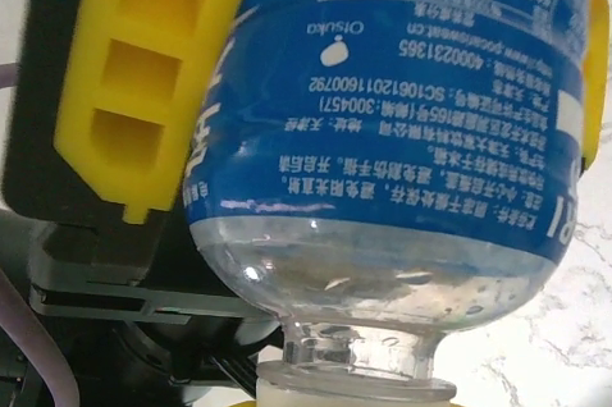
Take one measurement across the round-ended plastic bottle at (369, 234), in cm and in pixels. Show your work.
Physical size ≈ 5.6 cm
Edges: (192, 234), (571, 234)
Apparent size = 571 − 192 = 379 px
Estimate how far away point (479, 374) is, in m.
0.50
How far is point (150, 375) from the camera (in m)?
0.18
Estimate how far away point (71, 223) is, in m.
0.08
